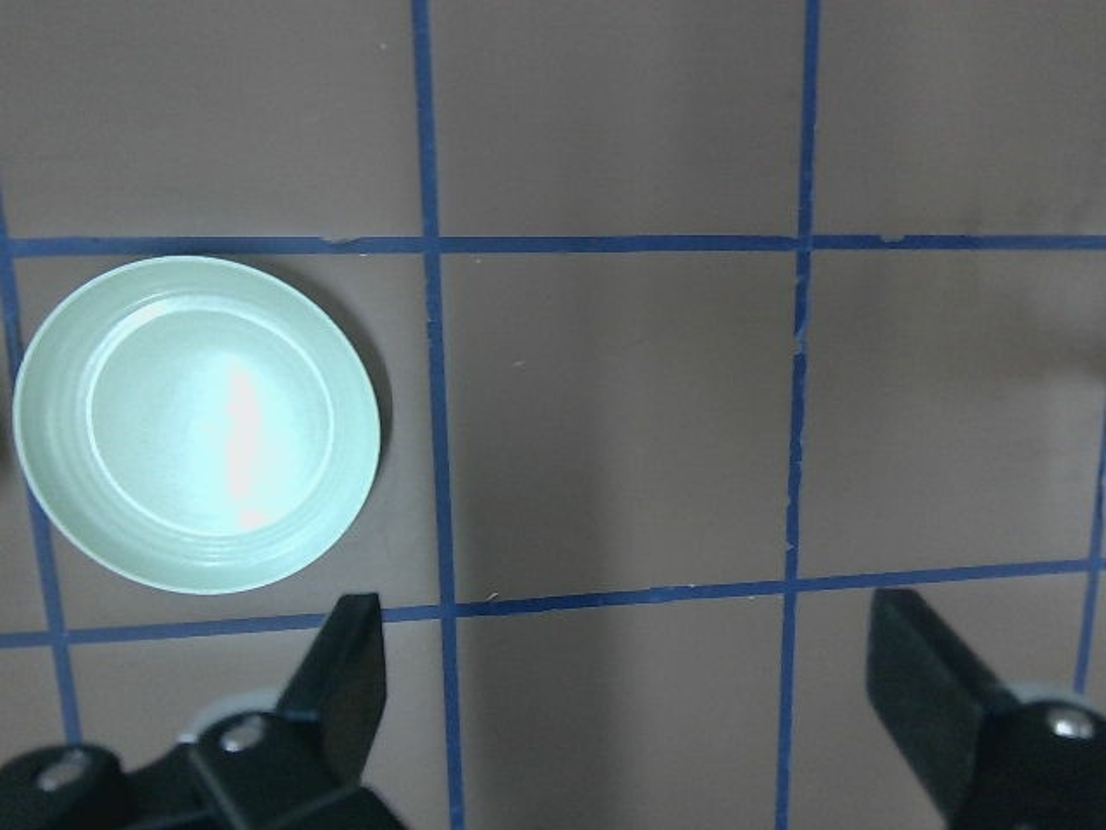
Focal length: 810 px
How wide does the plate at x=197, y=419 measure? In millimetres, please. Format: JSON
=> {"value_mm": 199}
